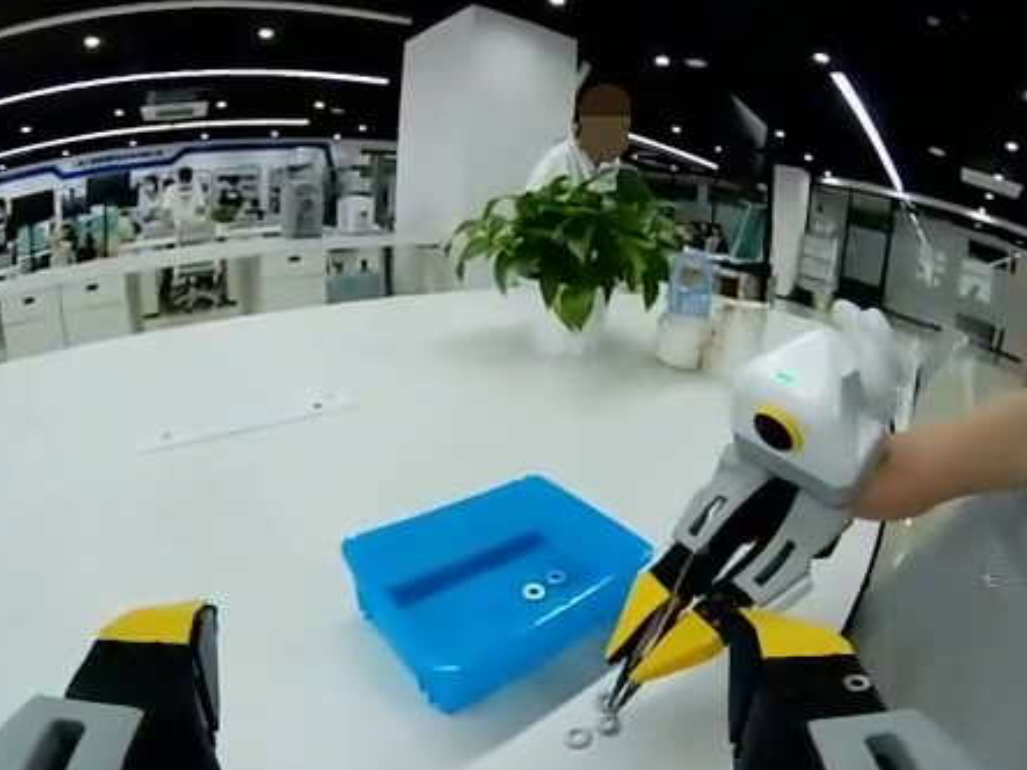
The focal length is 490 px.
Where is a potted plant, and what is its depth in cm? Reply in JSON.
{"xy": [594, 237], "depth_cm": 71.2}
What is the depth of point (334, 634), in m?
0.27
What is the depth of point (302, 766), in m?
0.18
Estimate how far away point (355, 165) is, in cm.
526.8
